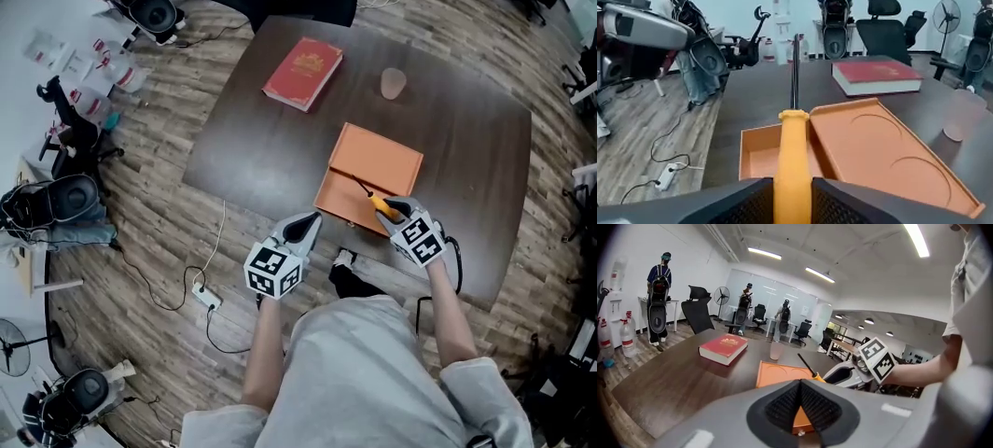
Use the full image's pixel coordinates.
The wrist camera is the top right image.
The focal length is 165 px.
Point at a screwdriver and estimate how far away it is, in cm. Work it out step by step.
Pixel: (790, 174)
Opposite edges: (777, 161), (808, 161)
Size in the image = 808 - 777 = 31 px
True size ≈ 2.1 cm
Distance from the camera = focal length × true size / size in the image = 165 × 2.1 / 31 = 11.2 cm
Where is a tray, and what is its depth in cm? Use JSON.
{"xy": [768, 152], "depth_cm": 28.9}
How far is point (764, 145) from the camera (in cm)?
28.9
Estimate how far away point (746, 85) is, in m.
0.557
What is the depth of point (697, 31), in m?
1.549
